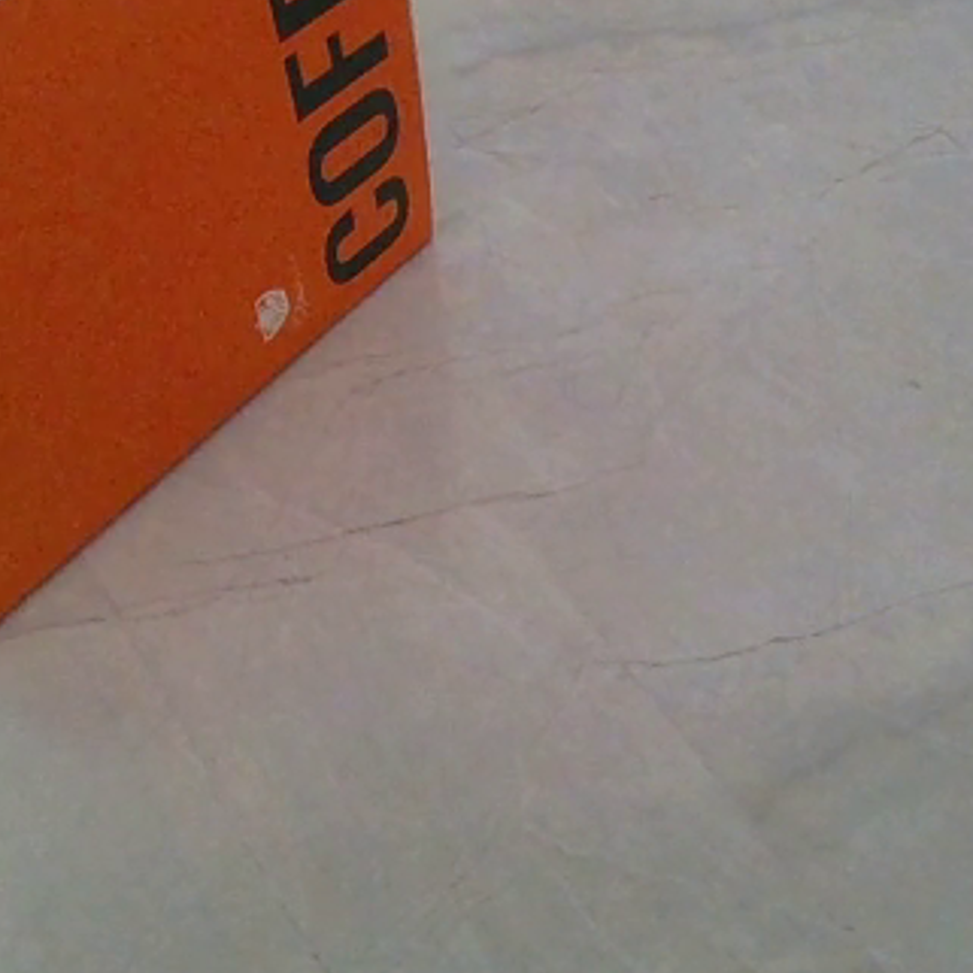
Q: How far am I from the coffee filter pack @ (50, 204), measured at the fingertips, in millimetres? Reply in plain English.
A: 105 mm, roughly.
